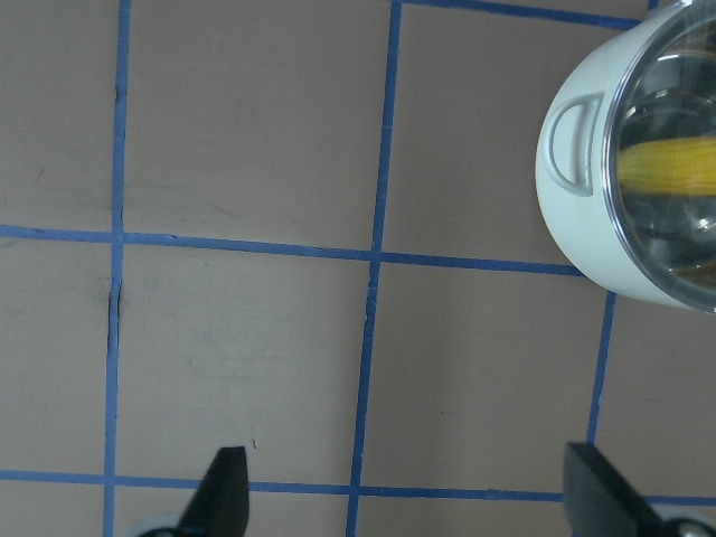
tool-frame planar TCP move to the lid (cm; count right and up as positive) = (+23.3, +13.1)
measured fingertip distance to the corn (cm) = 38.1
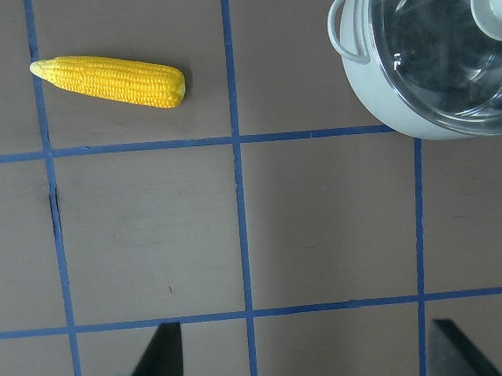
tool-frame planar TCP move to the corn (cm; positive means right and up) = (-16.5, +14.2)
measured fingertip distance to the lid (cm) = 43.8
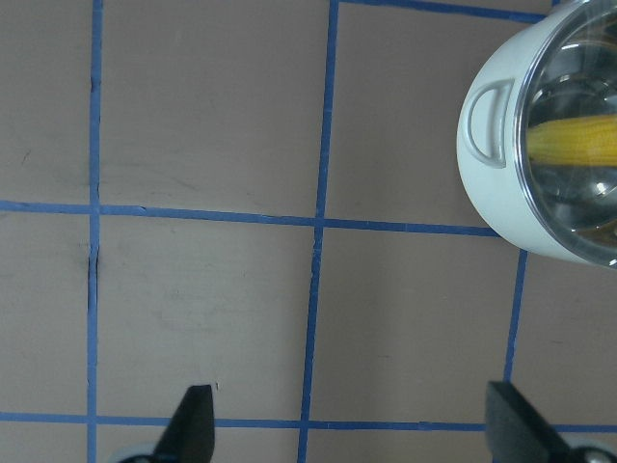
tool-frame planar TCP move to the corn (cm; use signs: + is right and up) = (+23.6, +11.7)
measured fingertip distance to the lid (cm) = 38.4
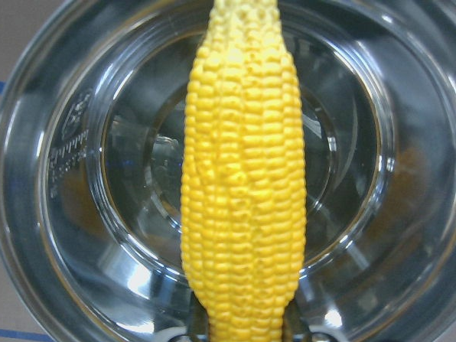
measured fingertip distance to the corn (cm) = 7.1
